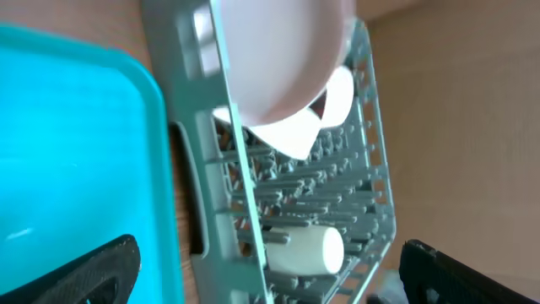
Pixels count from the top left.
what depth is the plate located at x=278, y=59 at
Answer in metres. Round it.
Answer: Roughly 0.29m from the viewpoint.
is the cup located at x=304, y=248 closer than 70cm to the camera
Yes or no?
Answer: yes
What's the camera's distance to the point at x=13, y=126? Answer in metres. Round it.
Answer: Approximately 0.21m.
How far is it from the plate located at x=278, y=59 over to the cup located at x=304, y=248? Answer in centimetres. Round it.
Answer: About 23cm.
